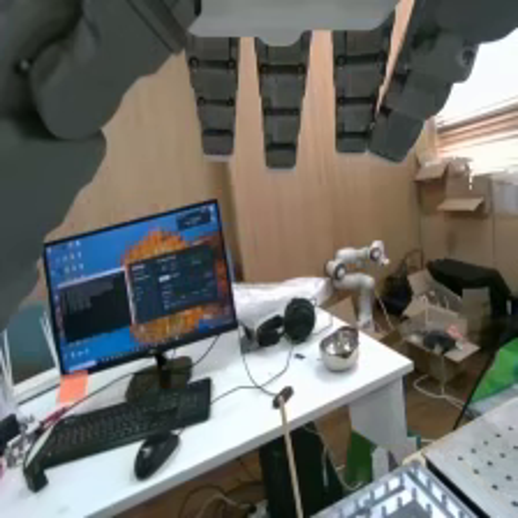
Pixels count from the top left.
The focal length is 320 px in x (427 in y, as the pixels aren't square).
What size is the monitor @ [160, 283] along its longest edge (millimetres)? Answer in a sentence.
The length of the monitor @ [160, 283] is about 549 millimeters.
At what distance from the camera does the monitor @ [160, 283] appear (millimetres)? Answer in a sentence.
The camera is separated from the monitor @ [160, 283] by 1002 millimeters.
